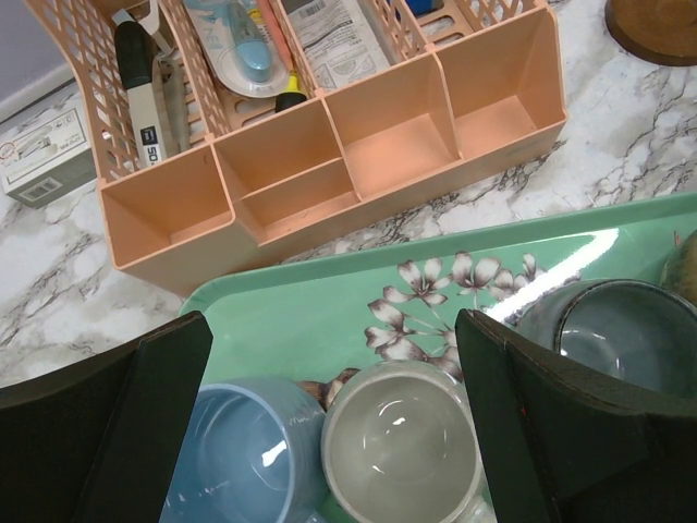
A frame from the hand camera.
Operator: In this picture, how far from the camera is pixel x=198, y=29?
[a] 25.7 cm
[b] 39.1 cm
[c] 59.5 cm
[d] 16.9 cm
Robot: [b]
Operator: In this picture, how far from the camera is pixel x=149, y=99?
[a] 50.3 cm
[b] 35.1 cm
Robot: [b]
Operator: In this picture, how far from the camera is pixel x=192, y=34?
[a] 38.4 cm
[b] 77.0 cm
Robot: [a]
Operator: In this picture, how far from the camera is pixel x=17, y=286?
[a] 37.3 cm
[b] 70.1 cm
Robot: [a]
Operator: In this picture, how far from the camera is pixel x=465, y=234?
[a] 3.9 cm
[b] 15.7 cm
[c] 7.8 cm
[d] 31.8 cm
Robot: [d]
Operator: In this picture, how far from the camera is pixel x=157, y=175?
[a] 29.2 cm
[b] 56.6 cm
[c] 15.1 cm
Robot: [a]
